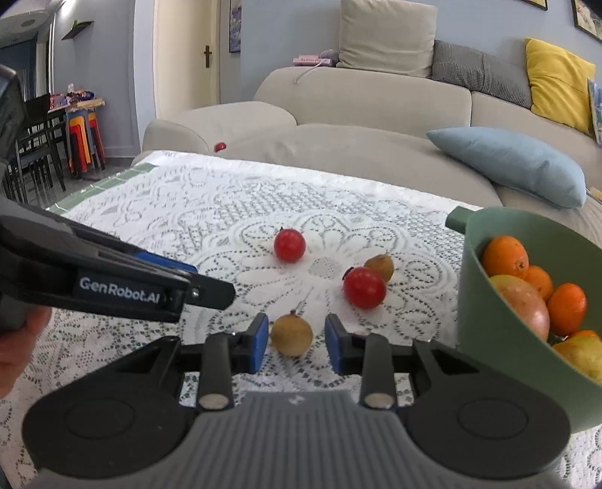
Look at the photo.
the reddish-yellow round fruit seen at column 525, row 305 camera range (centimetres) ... 13.1
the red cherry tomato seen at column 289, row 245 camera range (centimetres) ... 25.2
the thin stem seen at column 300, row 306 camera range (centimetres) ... 21.4
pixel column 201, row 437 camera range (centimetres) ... 4.3
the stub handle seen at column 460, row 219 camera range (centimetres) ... 16.4
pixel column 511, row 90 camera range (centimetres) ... 79.3
